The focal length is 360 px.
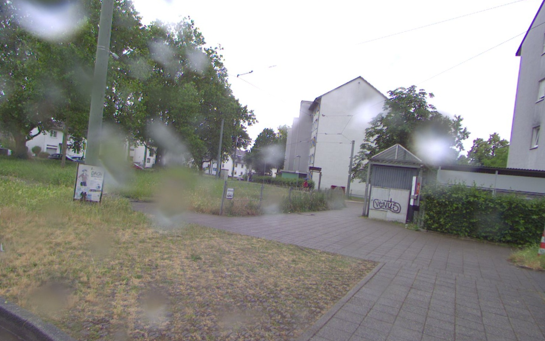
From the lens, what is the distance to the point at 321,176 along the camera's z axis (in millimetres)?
55254

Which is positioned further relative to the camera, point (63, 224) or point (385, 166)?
point (385, 166)

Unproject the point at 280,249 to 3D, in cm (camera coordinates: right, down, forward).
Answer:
(16, 156, 738)

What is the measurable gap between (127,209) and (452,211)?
33.7ft

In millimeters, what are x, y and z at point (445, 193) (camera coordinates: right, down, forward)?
(5851, 755, 12687)

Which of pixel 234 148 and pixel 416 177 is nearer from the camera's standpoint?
pixel 416 177

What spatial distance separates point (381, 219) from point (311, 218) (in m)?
3.94

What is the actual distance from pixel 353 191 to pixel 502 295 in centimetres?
5040

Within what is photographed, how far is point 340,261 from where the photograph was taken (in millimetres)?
6951

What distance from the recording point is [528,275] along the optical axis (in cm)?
752

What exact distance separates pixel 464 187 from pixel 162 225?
10004 millimetres

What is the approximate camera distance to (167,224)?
8.53 meters

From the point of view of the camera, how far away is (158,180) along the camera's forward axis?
829 inches

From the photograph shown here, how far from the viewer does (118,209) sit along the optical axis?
9.08 m

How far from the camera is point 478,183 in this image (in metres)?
13.3

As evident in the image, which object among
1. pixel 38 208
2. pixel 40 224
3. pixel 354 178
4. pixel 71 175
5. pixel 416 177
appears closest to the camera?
pixel 40 224

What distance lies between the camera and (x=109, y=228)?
7273 millimetres

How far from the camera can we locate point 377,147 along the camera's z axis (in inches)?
1765

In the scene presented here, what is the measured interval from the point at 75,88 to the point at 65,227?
17.6 m

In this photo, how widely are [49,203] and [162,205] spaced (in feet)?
17.1

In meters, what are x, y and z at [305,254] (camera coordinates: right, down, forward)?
(0.65, 1.60, 7.23)

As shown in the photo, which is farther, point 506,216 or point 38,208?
point 506,216

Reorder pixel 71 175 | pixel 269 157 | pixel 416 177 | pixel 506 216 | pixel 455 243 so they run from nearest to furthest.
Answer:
pixel 455 243 < pixel 506 216 < pixel 416 177 < pixel 71 175 < pixel 269 157
